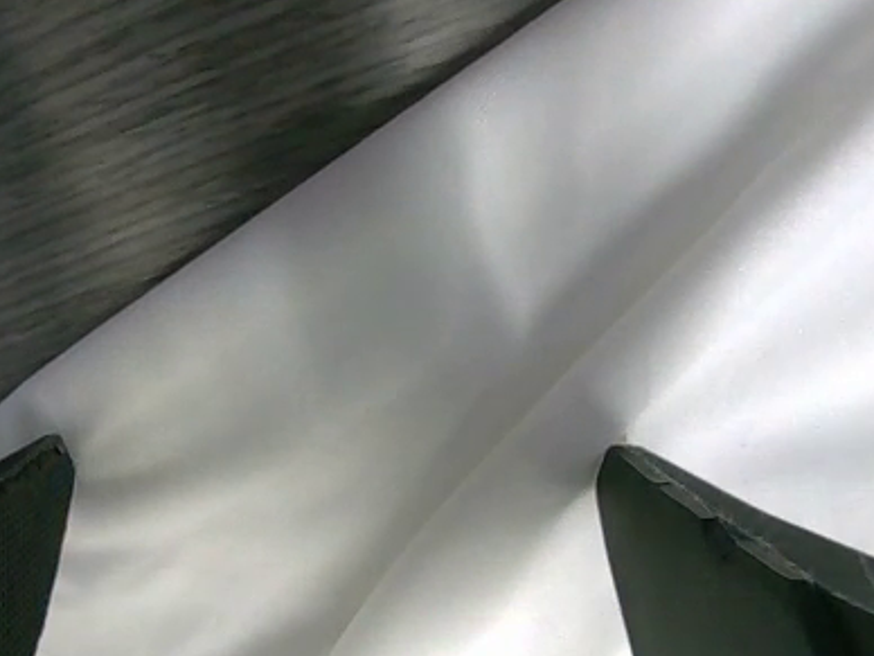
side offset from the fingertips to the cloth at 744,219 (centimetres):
right: 6
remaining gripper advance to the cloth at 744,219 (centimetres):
2
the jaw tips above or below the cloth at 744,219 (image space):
below
